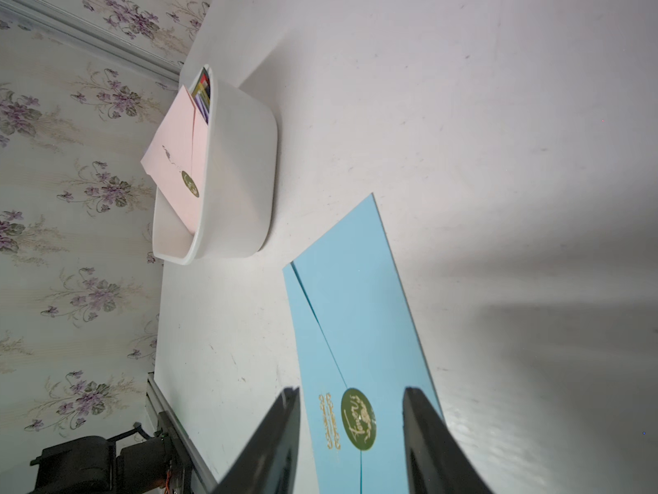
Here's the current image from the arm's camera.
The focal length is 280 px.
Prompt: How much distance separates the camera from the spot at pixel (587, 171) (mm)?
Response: Close to 90mm.

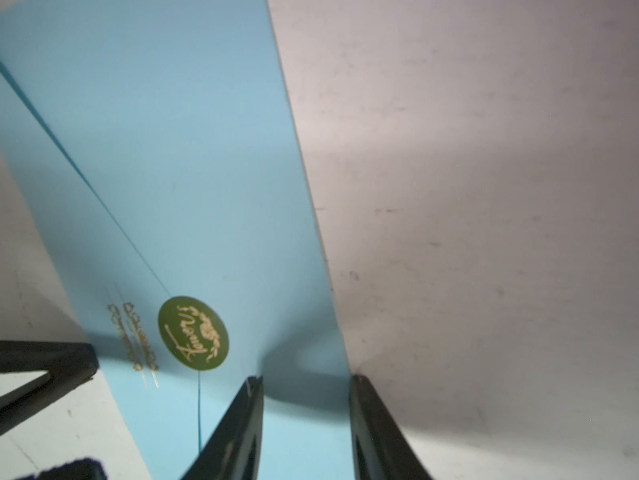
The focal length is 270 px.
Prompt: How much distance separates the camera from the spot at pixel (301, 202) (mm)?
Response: Close to 81mm.

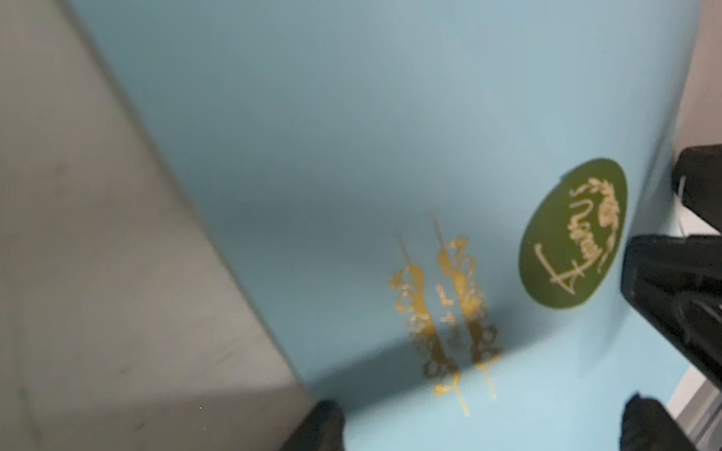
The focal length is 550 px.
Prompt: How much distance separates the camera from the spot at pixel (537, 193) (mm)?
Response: Close to 106mm.

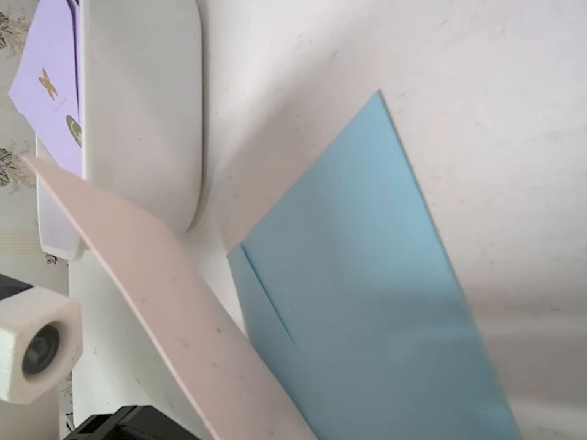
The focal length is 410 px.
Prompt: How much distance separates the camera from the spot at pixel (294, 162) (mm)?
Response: Close to 167mm.

